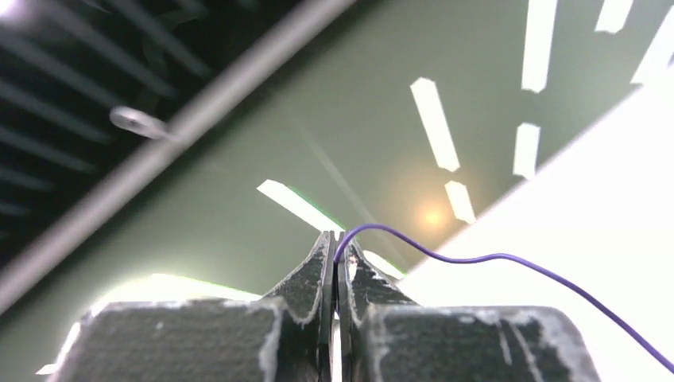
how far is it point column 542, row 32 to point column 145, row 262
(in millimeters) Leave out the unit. 1477
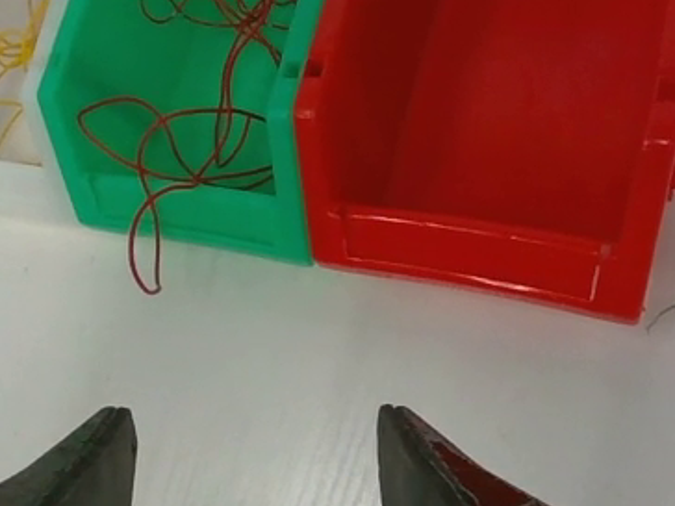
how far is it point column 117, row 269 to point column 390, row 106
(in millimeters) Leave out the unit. 154
